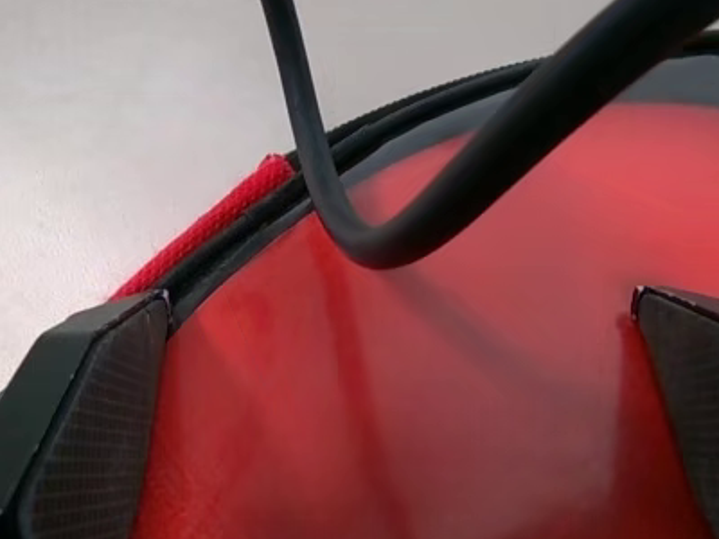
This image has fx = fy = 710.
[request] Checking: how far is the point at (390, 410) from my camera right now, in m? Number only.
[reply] 0.097
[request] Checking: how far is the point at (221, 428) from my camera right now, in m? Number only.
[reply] 0.094
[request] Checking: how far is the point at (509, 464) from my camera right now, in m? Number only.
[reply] 0.093
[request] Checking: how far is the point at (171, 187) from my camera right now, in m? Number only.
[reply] 0.141
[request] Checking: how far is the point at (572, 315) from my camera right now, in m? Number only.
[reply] 0.105
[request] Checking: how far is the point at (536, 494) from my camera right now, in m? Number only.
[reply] 0.091
